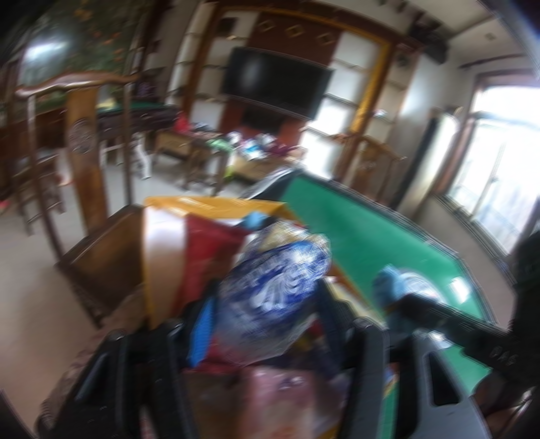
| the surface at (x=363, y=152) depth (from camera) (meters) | 1.23 |
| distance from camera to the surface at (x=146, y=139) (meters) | 2.01 |
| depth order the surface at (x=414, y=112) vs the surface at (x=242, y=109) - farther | surface at (x=242, y=109) |
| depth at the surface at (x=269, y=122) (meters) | 2.23 |
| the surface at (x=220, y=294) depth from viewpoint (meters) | 0.10 |
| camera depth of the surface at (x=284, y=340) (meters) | 0.10 |
